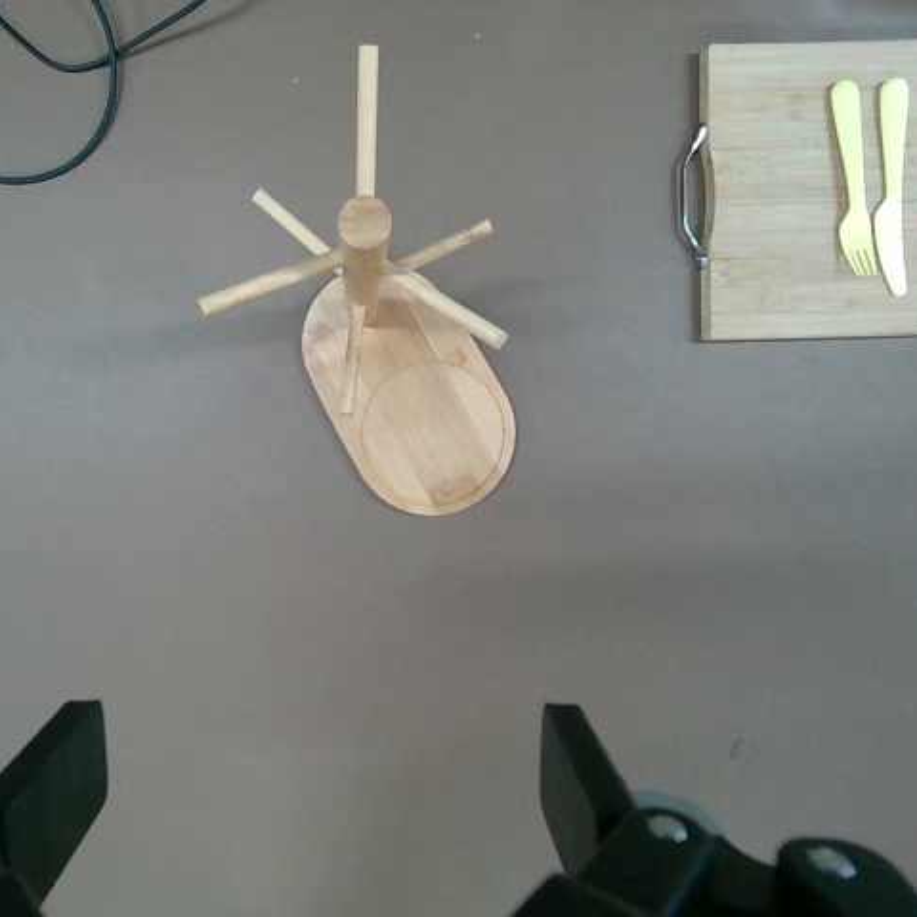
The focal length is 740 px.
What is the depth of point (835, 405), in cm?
63.4
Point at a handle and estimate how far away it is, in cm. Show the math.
Location: (845, 96)
Edge pixels: (844, 81), (851, 205)
Size in the image = √((851 - 844)² + (205 - 81)²) = 124 px
True size ≈ 9.9 cm
Depth = focal length · true size / size in the image = 740 · 9.9 / 124 = 59.1 cm
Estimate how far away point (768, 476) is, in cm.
63.6
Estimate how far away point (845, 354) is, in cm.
63.1
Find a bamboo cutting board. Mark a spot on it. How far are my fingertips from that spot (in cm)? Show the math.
Where the fingertips would meet: pixel (322, 747), depth ≈ 16.4 cm
Bamboo cutting board: pixel (776, 277), depth ≈ 61.0 cm
Ahead = object depth - fingertip depth = 61.0 - 16.4 = 44.6 cm
Right of the fingertips ≈ 34.8 cm
Down from the fingertips ≈ -21.9 cm
Distance = √(ahead² + right² + down²) = √(44.6² + 34.8² + (-21.9)²) = 60.7 cm
